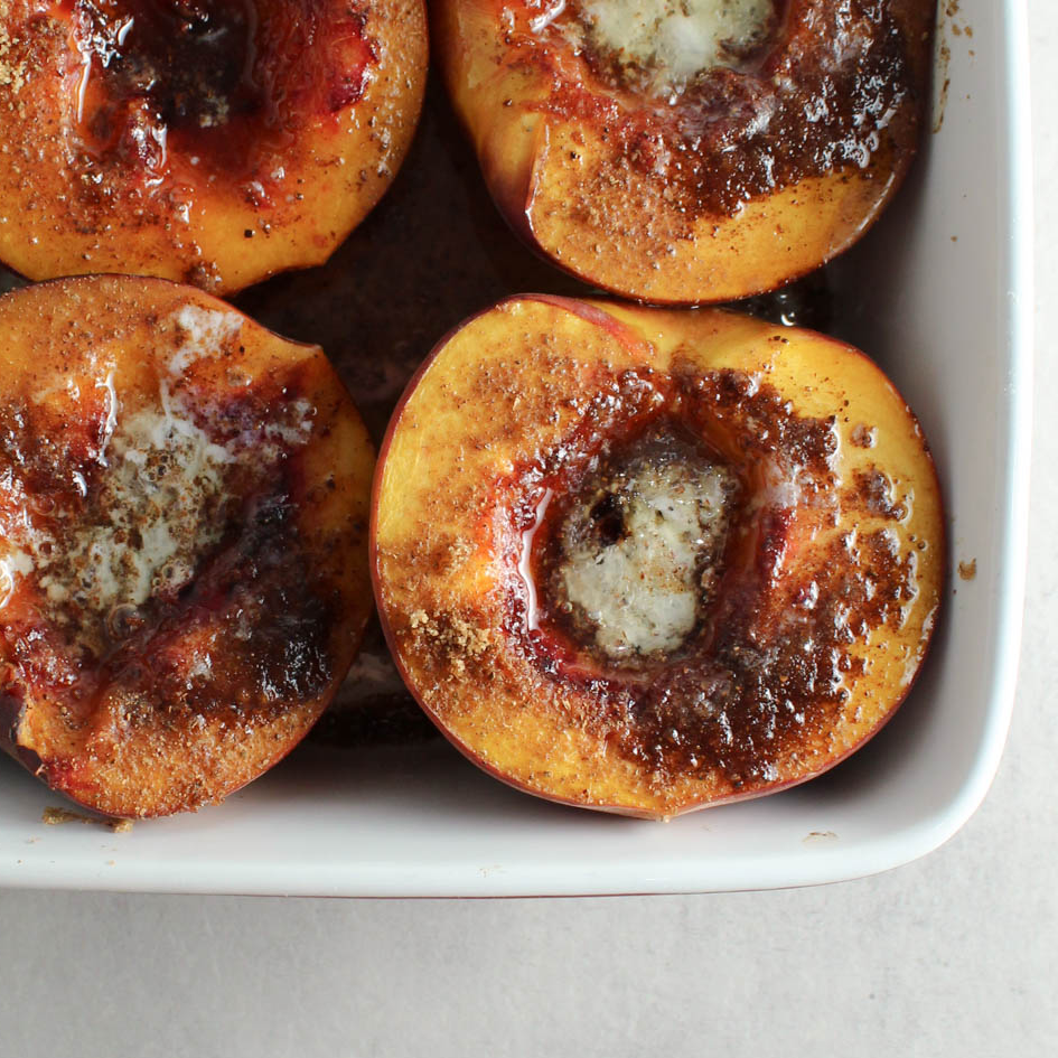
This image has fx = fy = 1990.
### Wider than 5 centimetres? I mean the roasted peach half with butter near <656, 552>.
yes

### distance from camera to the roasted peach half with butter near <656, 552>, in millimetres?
around 269 millimetres

